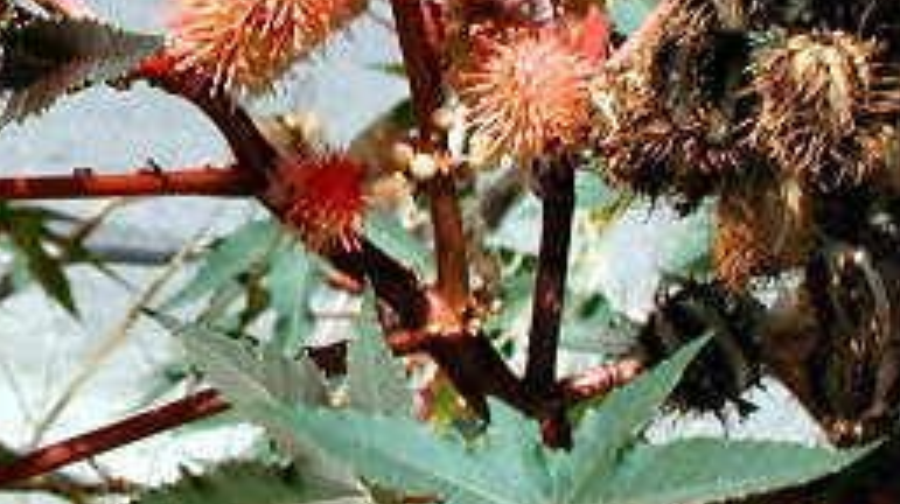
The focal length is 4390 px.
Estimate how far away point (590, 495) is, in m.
0.594
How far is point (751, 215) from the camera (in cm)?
57.8
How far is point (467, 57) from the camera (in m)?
0.614
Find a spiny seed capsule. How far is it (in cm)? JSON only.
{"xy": [824, 103], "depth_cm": 55.3}
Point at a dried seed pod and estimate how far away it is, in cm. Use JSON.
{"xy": [674, 106], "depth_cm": 57.9}
